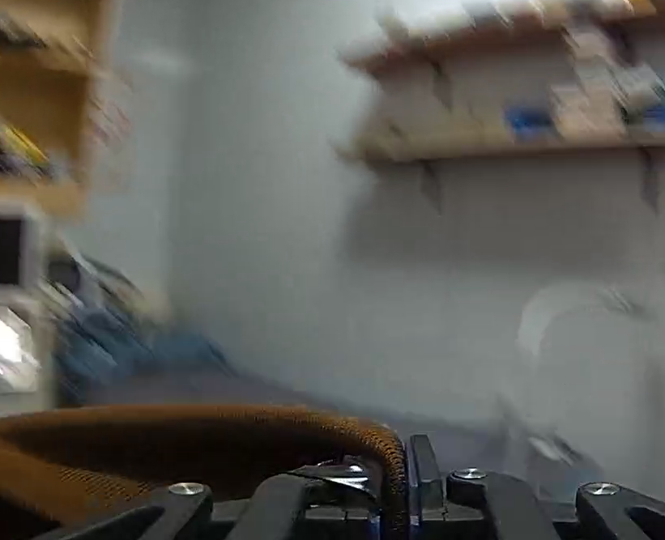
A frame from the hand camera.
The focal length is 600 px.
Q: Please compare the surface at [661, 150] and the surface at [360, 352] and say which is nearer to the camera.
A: The surface at [661, 150].
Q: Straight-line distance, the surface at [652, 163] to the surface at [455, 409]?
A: 0.84 m.
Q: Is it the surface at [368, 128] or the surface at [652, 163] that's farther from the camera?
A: The surface at [368, 128].
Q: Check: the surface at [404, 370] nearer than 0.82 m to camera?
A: No.
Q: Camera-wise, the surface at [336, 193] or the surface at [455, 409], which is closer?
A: The surface at [455, 409].
